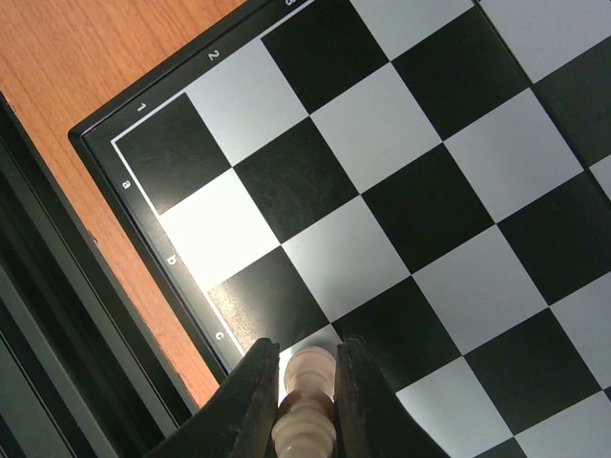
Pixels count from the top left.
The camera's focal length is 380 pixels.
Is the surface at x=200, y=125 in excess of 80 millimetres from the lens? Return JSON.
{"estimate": true}
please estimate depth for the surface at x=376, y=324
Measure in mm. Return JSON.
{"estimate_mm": 125}
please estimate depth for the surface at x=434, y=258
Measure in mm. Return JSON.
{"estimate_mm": 122}
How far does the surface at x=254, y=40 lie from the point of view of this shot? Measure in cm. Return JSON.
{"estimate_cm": 12.7}
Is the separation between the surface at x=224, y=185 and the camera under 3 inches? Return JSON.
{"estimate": false}
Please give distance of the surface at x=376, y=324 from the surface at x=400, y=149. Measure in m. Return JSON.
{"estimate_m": 0.059}
